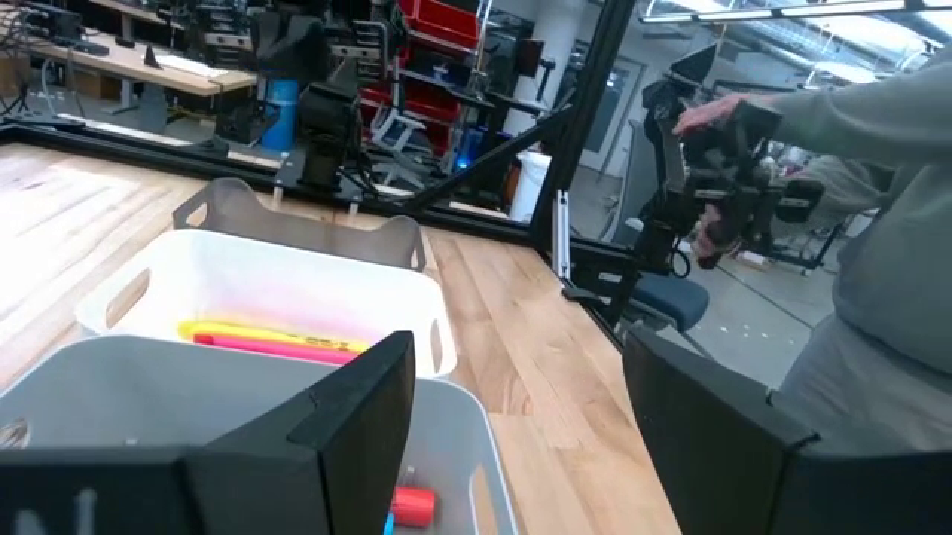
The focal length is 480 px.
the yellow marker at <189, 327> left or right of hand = left
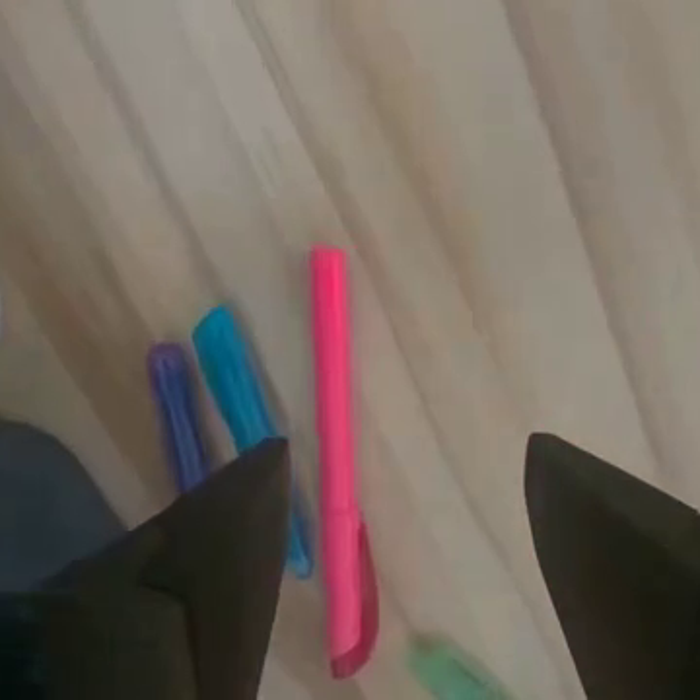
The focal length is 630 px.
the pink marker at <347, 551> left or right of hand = left
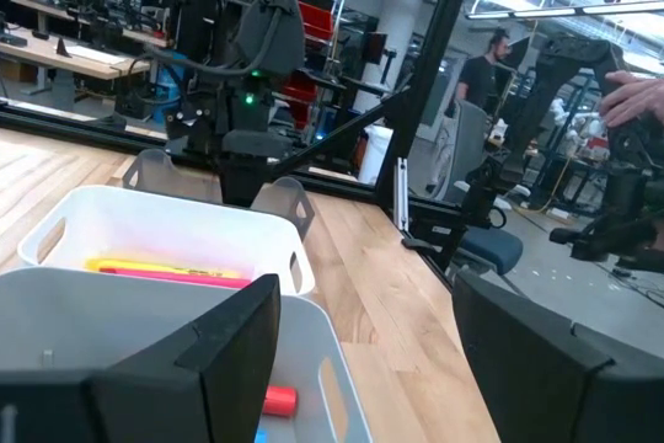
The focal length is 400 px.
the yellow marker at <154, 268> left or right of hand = left
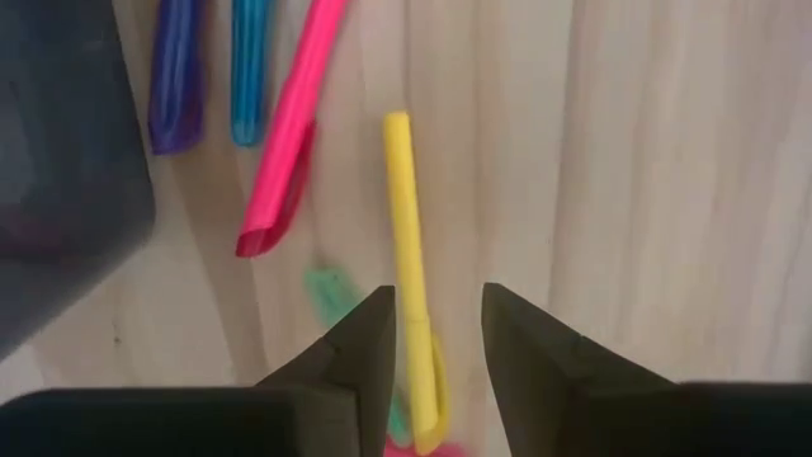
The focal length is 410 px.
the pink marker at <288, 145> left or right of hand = left
